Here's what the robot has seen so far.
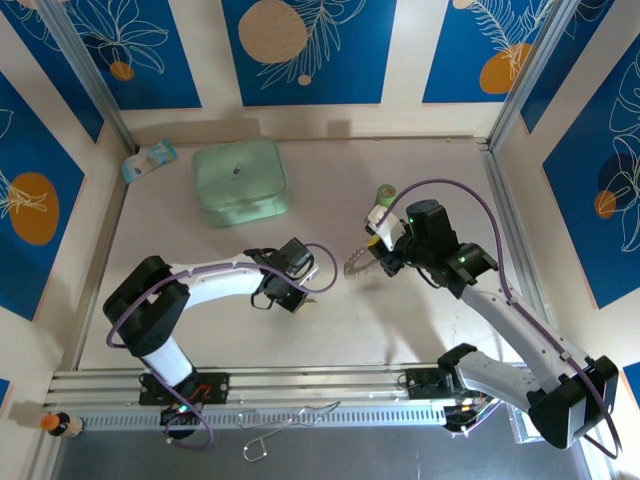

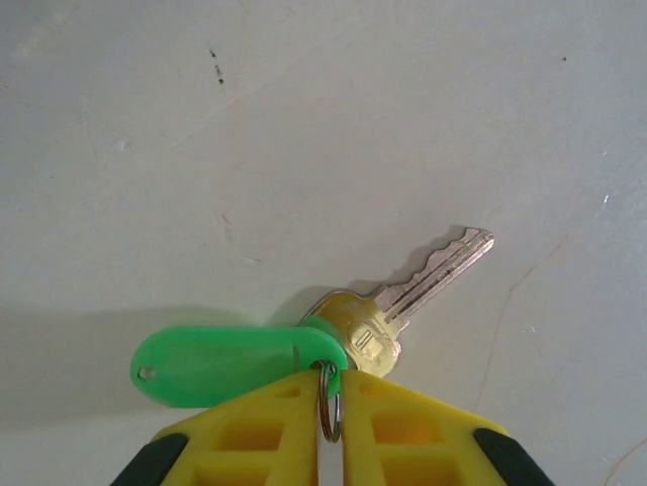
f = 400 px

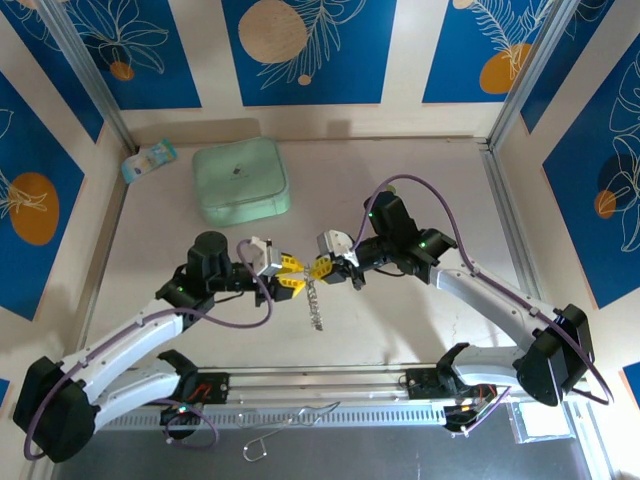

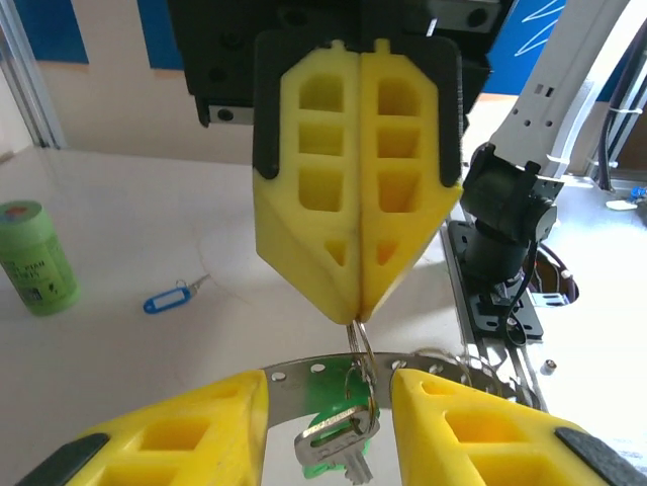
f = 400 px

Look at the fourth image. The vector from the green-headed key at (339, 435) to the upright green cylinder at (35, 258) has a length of 37.0 cm.
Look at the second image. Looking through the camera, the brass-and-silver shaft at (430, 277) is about 9.6 cm away.
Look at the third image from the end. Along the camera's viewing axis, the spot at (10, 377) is 8.9 cm out.
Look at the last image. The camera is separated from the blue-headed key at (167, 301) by 41.6 cm.
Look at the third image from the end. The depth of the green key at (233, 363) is 9.0 cm.
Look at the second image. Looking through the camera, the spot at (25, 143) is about 8.0 cm away.
